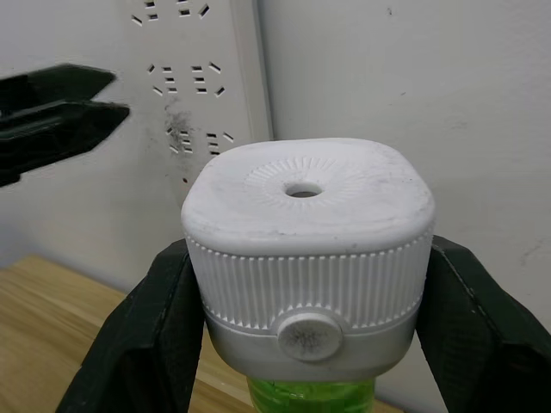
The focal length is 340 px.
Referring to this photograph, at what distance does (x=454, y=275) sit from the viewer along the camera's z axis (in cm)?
7.0

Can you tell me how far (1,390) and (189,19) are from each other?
1.341 ft

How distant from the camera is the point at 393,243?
6.2 cm

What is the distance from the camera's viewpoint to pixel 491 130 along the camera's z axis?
17.3 cm

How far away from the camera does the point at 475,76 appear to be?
6.52 inches

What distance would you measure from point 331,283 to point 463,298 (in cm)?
2.7

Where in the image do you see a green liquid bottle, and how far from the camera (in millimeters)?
(310,397), 80 millimeters

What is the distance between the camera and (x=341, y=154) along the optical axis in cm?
9.6

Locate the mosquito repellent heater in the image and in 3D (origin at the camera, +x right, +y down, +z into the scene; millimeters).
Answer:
(308,249), at (6, 8, 61)

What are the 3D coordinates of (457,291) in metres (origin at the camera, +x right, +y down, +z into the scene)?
(0.037, 0.018, 0.068)

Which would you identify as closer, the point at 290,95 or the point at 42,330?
the point at 290,95

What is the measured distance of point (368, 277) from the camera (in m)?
0.06

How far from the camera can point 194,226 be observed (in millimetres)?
67

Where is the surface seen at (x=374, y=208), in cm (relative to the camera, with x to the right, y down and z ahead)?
(2.0, 0.1, 6.7)

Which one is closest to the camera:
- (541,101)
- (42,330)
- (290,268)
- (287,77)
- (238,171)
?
(290,268)

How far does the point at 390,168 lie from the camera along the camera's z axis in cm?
8.4

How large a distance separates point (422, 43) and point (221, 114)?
0.12 meters

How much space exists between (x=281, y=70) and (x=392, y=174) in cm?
15.0
